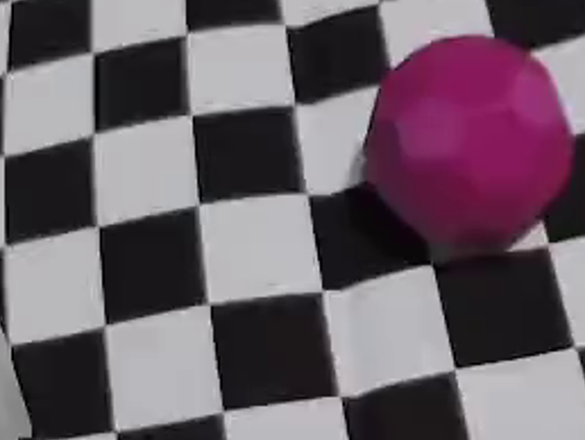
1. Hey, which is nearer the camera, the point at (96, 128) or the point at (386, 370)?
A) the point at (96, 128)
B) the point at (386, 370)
B)
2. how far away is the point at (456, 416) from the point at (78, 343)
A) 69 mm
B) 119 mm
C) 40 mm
A)
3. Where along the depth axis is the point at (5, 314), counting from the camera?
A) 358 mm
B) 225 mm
B)
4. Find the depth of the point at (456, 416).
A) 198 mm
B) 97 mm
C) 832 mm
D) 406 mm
A)
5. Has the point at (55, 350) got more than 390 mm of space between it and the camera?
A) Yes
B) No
B)
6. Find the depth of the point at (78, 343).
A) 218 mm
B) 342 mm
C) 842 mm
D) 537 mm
A)
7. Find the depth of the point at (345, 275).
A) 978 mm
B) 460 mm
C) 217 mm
C)
